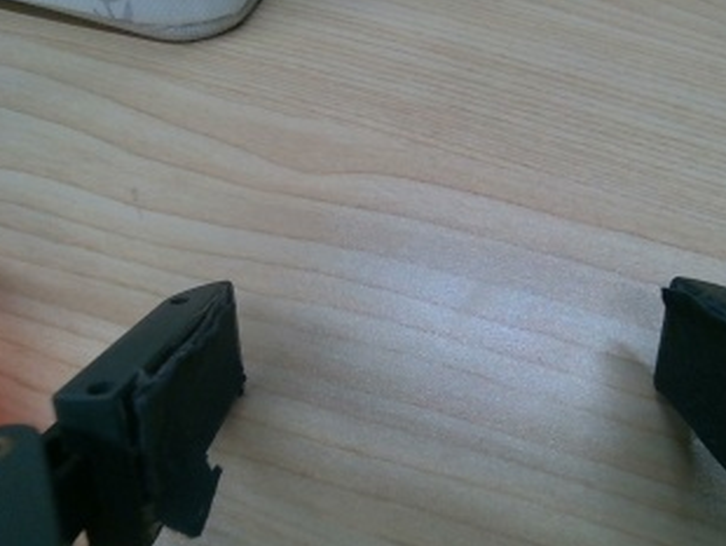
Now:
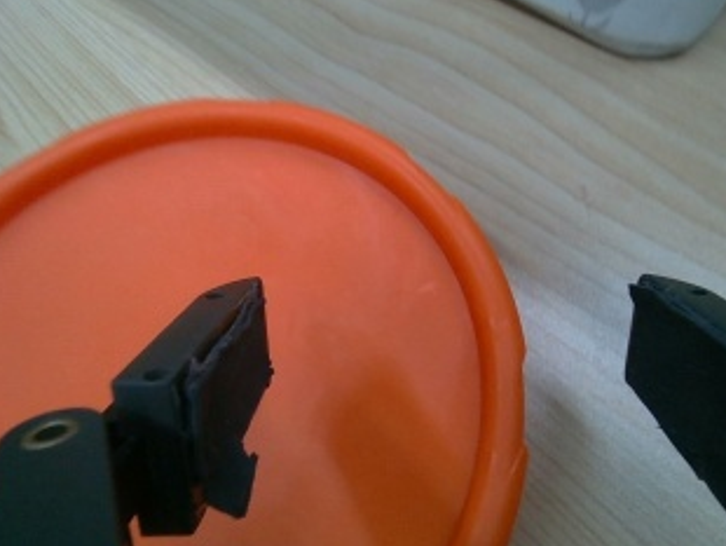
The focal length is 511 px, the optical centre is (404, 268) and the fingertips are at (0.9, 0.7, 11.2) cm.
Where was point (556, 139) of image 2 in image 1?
[102, 145]
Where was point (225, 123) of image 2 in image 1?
out of view
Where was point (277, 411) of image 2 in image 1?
out of view
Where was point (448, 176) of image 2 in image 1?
out of view
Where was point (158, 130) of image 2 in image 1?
out of view
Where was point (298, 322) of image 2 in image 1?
out of view
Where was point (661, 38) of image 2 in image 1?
[199, 14]
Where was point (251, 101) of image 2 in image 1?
out of view
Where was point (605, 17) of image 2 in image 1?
[125, 4]
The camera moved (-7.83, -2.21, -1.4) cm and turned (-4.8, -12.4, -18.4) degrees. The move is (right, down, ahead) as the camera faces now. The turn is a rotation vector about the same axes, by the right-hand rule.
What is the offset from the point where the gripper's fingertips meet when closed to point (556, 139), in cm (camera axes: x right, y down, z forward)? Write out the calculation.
In image 1: (102, 145)
Lens distortion: small
Corrected for the turn = (102, 145) rotated by (4.8, 12.4, 18.4) degrees = (284, 44)
Parallax in x = 284 - 556 = -272 px
Pixels from centre = 284 - 404 = -120 px
Depth = (focal length * move right - pixels from centre * move ahead) / parallax = (511 * (-7.83) - (-120) * (-1.4)) / (-272) = (-4001.13 - 168) / (-272) = -4169.13 / (-272) = 15.3 cm
Right of the camera = (x - centre x) * depth / focal length = (556 - 404) * 15.3 / 511 = 4.6 cm
Down from the camera = (y - centre y) * depth / focal length = (139 - 268) * 15.3 / 511 = -3.9 cm
Offset = (right, down, depth) - fingertips = (4.6, -3.9, 15.3) - (0.9, 0.7, 11.2) = (3.7, -4.6, 4.1) cm
Between the fingers? no
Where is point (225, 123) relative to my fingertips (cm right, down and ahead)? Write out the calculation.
In image 1: out of view, so can't triangulate
Depth ~ 14.5 cm
Right of the camera = (x - centre x) * depth / focal length = (225 - 404) * 14.5 / 511 = -5.1 cm
Down from the camera = (y - centre y) * depth / focal length = (123 - 268) * 14.5 / 511 = -4.1 cm
Offset = (right, down, depth) - fingertips = (-5.1, -4.1, 14.5) - (0.9, 0.7, 11.2) = (-6.0, -4.8, 3.3) cm
Between the fingers? no
